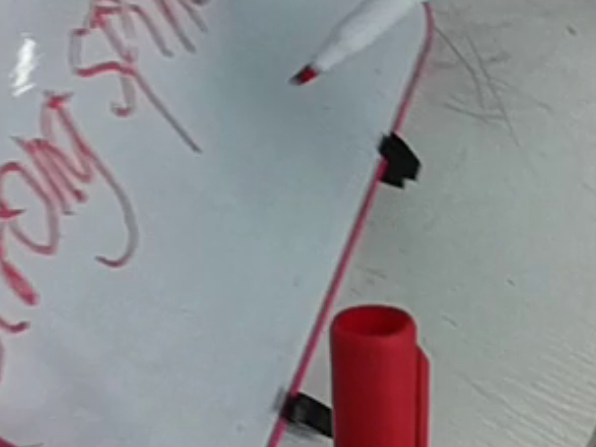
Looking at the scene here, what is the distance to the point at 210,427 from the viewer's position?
28.7cm

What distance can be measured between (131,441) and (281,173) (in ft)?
0.46

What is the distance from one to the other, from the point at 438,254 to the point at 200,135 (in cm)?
17.2

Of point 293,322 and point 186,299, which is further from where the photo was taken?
point 293,322

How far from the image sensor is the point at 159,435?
267 millimetres

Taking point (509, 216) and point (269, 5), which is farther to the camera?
point (509, 216)

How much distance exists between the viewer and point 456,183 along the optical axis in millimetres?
417

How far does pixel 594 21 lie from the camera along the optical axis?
1.597 feet

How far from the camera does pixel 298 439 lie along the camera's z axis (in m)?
0.35

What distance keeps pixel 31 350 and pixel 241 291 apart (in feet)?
0.34

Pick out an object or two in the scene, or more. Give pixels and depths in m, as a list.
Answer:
- red cap (375,411): 0.085 m

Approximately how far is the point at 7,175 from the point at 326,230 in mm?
173

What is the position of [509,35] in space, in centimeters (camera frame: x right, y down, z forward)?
(15.3, -13.7, 47.5)

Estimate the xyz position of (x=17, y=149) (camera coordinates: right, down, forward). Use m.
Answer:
(-0.097, -0.024, 0.225)

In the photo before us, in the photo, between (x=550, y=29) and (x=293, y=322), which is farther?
(x=550, y=29)

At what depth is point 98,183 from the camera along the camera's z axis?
0.25 metres

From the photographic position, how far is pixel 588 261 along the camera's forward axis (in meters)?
0.40

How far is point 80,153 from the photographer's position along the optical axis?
244mm
